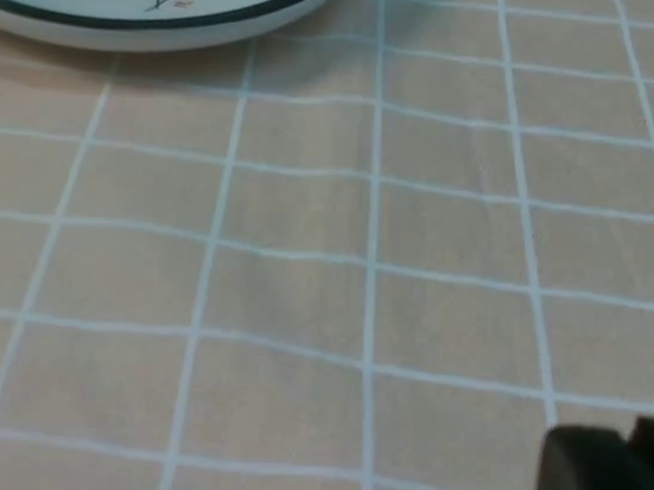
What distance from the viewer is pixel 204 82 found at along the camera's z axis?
382 millimetres

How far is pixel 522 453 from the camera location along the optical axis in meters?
0.28

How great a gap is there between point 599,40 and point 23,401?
274 millimetres

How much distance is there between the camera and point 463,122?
38.4 cm

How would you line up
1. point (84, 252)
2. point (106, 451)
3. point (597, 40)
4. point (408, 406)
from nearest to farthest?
point (106, 451) < point (408, 406) < point (84, 252) < point (597, 40)

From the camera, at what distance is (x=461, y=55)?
0.41 m

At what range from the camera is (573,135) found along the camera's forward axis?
1.265 feet

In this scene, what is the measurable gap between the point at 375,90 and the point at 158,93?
0.08 meters

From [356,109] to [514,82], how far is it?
0.214ft

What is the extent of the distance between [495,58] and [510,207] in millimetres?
87

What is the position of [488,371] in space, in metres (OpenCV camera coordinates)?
(0.044, 0.035, 0.300)

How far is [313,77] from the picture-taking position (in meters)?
0.39

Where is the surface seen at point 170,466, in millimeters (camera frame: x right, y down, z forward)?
(-38, 55, 263)

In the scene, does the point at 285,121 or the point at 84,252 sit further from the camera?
the point at 285,121

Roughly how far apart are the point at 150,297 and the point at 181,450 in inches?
2.08

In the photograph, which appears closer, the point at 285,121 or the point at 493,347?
the point at 493,347

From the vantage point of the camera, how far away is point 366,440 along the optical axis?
0.28 m

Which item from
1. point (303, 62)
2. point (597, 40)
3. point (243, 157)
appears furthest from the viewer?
point (597, 40)

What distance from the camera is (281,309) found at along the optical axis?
0.31 metres

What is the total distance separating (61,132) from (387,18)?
145 mm

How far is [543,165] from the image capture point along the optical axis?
0.37m

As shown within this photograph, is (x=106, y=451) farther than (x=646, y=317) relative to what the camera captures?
No

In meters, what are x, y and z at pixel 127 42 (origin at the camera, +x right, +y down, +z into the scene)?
(-0.068, -0.069, 0.362)
